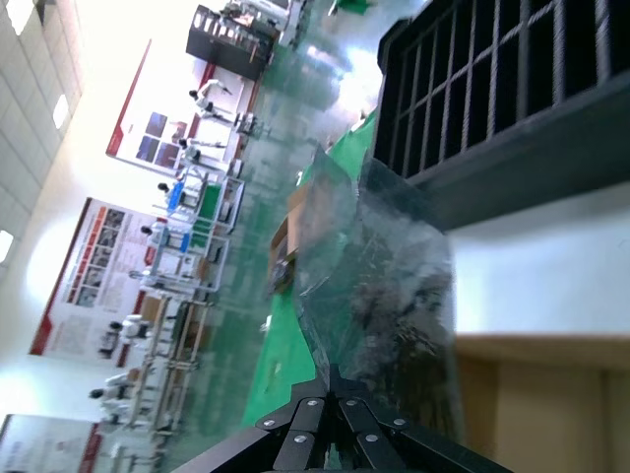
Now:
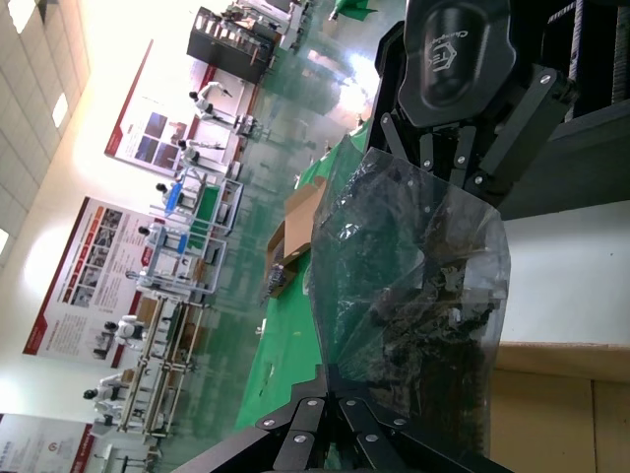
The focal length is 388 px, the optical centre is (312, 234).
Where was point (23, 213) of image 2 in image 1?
[26, 214]
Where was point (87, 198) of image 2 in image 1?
[89, 199]
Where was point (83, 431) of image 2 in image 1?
[90, 430]
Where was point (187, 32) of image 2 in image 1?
[186, 30]
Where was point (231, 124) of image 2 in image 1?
[232, 122]
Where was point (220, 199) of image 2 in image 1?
[221, 197]
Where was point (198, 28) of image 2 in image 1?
[196, 26]
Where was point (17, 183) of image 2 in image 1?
[19, 185]
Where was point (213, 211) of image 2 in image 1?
[215, 209]
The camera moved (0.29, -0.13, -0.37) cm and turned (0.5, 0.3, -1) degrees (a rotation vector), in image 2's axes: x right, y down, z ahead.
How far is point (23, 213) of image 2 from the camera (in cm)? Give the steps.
Same point in image 1: (26, 214)
Lens distortion: small
With the camera's turn undone = (26, 214) rotated by (-0.5, -0.3, 1) degrees = (23, 212)
Disparity in y = 212 − 213 = -1 px, too small to triangulate
Depth by eye ≈ 606.5 cm
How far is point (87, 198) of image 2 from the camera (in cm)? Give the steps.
Same point in image 1: (89, 199)
Lens distortion: small
With the camera's turn undone = (89, 199) rotated by (-0.5, -0.3, 1) degrees = (87, 198)
Disparity in x = 87 − 87 = 0 px, too small to triangulate
Depth by eye ≈ 648.3 cm
